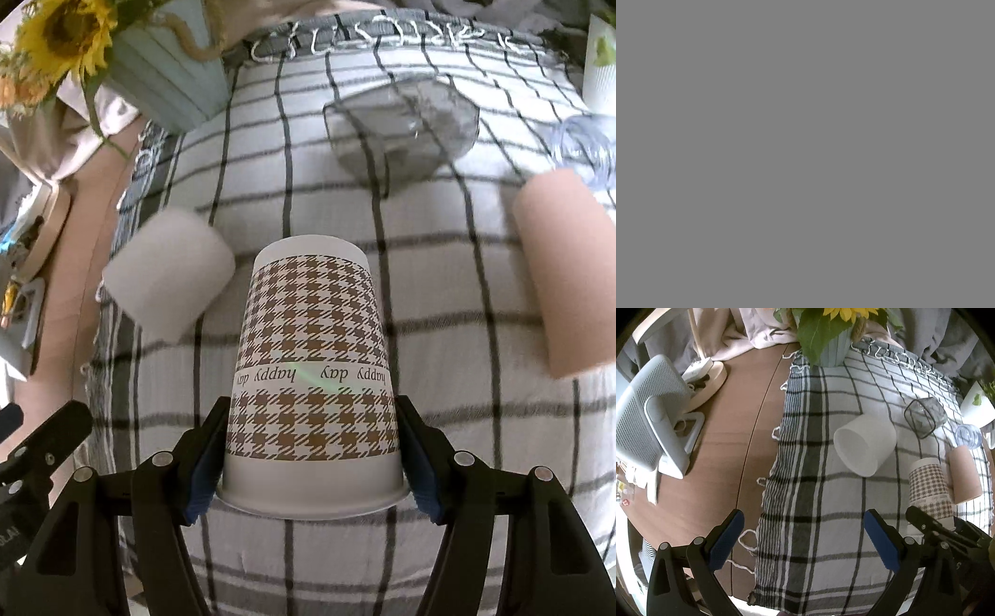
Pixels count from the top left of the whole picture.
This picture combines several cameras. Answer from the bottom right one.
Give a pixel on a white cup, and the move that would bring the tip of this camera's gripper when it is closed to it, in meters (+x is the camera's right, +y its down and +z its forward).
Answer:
[864, 444], offset (0.064, -0.060, 0.012)

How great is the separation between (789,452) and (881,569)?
0.727 ft

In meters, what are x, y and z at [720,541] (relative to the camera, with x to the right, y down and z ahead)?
(-0.049, 0.042, 0.067)

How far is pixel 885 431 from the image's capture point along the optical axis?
0.493ft

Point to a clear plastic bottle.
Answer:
[968,434]

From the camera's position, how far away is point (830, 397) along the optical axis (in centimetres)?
24.0

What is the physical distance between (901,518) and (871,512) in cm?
12.9

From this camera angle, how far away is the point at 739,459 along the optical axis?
8.31 inches

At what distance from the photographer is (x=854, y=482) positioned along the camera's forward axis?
191 mm

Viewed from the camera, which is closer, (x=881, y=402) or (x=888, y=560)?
(x=888, y=560)

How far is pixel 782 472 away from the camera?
0.654 feet

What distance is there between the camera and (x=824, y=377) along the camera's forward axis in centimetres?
25.9

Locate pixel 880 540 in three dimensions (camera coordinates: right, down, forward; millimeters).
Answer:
(50, 46, 77)

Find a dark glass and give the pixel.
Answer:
(924, 417)

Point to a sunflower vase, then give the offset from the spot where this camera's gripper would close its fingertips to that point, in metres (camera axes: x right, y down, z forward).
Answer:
[834,351], offset (0.064, -0.283, 0.097)

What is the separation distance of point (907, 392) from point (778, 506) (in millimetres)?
378

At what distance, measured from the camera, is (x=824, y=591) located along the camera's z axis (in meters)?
0.144

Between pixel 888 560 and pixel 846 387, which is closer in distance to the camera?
pixel 888 560

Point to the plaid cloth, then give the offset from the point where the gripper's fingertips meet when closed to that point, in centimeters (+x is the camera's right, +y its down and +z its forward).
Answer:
(806, 498), offset (0.3, 0.3, 5.6)

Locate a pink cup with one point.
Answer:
(964,474)

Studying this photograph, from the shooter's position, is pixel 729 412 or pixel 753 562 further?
pixel 729 412

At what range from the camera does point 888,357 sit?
292mm

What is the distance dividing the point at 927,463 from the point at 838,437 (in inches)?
4.82
